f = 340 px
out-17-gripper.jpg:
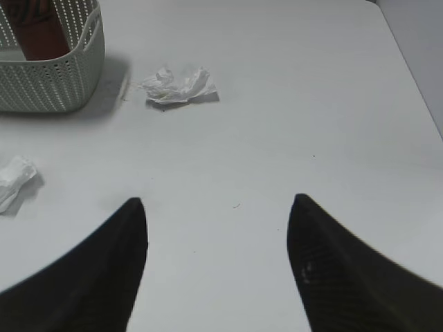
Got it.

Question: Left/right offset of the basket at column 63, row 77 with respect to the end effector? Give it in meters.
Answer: 0.164 to the left

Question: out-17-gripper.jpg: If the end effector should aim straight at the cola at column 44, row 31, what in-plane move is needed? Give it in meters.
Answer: 0.192 to the left; 0.039 up

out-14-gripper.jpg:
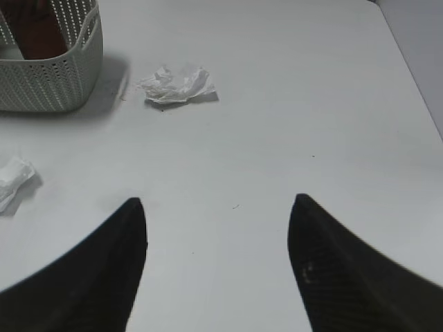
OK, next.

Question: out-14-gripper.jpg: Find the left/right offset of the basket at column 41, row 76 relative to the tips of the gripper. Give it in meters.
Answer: 0.182 to the left

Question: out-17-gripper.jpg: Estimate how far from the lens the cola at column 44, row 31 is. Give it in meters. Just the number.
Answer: 0.387

